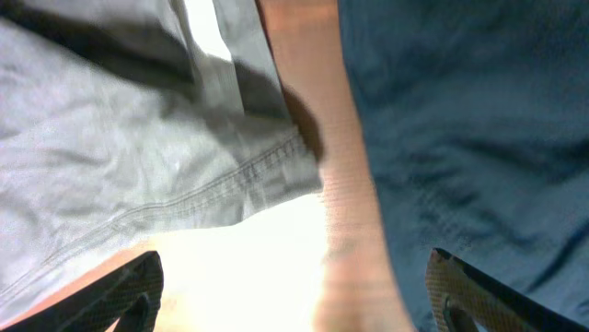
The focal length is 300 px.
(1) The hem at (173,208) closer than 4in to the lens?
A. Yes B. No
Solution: B
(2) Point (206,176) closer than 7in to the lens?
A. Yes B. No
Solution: B
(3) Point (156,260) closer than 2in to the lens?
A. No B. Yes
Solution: A
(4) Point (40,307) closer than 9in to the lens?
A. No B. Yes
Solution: A
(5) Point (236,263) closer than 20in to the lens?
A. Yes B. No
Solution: A
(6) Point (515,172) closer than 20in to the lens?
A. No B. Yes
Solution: B
